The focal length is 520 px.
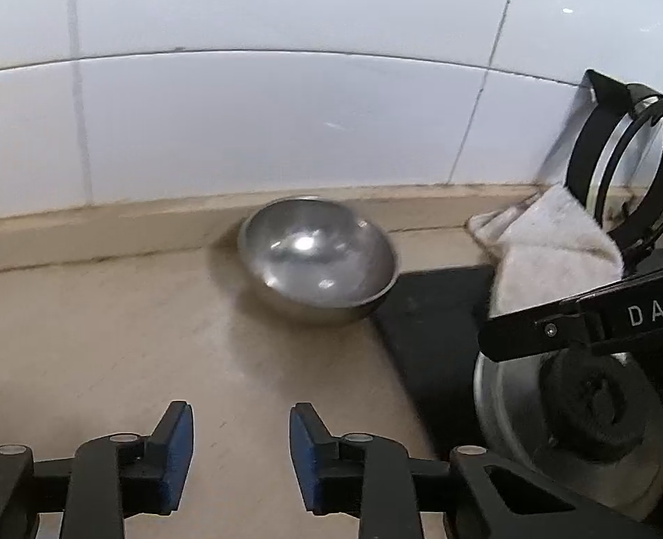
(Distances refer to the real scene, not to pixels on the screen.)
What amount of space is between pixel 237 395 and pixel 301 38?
251 millimetres

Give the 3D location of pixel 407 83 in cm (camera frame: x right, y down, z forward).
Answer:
(6.6, -15.0, 39.7)

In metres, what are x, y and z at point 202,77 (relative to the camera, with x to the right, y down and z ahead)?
(-0.086, -0.135, 0.333)

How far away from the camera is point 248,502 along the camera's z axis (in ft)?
0.908

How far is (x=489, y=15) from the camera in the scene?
1.221ft

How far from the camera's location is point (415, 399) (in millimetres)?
351

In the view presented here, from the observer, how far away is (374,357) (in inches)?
14.80

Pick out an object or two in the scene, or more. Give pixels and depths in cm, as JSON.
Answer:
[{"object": "white cloth", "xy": [550, 250], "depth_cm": 46.5}, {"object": "black hob", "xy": [433, 340], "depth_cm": 39.3}, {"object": "steel lid", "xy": [585, 423], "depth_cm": 32.3}, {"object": "small steel bowl", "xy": [317, 260], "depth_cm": 40.0}]

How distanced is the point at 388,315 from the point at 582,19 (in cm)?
33.4

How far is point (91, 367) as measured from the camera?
12.44 inches

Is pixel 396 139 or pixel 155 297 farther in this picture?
pixel 396 139

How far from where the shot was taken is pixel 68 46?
0.278 m

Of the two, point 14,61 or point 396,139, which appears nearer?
point 14,61

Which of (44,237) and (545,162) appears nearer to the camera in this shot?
(44,237)

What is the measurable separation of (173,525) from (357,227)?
0.258 meters

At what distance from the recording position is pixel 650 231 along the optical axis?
0.561 meters

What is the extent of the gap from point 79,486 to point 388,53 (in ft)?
1.215

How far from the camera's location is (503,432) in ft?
1.101
